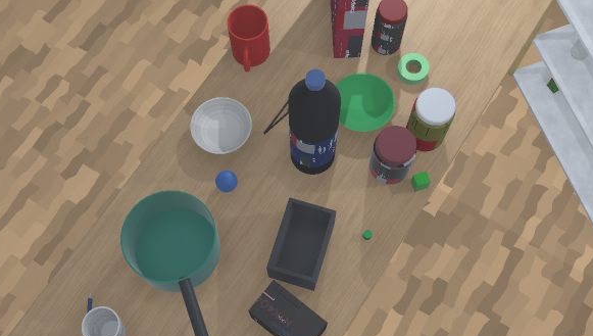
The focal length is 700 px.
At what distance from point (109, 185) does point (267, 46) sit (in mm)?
1112

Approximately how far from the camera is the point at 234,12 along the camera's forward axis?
1.38m

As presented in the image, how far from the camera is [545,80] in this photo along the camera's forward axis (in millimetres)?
2439

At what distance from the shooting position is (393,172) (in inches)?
50.49

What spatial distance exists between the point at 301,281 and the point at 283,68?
460 millimetres

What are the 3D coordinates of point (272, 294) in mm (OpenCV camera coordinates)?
(-43, 220, 1197)

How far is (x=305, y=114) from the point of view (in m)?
1.13

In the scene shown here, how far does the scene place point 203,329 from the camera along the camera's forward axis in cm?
114.5

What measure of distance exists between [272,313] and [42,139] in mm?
1505

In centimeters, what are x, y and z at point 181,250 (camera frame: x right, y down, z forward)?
(-21.8, 15.6, 130.3)

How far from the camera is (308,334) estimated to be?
3.847 ft

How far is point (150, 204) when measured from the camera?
50.26 inches

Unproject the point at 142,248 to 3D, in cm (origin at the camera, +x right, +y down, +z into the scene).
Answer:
(-29.2, 15.3, 130.5)

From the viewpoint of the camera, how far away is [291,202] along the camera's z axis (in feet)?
4.12

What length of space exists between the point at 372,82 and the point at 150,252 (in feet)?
1.81

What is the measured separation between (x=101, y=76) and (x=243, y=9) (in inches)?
48.63

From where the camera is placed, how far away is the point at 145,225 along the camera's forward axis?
1.32 metres
